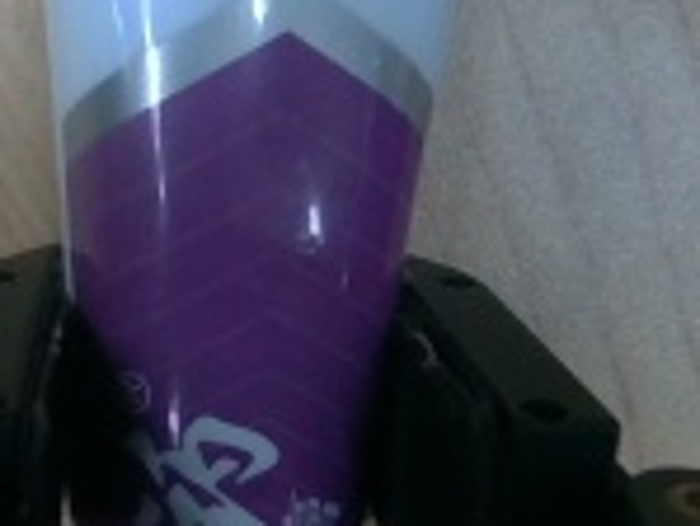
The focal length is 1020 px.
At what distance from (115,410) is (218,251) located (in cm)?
1.4

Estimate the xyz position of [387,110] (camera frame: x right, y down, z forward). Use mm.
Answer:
(2, -10, 73)

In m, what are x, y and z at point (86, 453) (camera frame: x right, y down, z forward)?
(-0.020, 0.015, 0.076)

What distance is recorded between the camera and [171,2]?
0.216ft

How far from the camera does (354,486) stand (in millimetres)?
80

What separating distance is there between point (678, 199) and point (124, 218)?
2.65 inches

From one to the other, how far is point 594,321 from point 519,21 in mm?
34

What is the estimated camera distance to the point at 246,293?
0.232 feet

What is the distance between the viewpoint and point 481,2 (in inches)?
4.08

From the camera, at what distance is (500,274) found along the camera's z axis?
114 mm

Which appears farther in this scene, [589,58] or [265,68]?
[589,58]

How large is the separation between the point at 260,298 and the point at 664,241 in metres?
0.06

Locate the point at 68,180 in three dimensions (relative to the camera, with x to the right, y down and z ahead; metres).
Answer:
(-0.020, -0.006, 0.072)

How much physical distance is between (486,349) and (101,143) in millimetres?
32

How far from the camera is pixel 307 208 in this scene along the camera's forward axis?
0.07m

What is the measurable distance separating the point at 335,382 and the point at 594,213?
0.158 feet

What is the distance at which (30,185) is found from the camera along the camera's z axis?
0.318 feet

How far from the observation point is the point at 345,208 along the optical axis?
72 mm

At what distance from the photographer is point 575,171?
0.367 ft

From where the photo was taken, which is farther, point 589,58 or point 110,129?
point 589,58
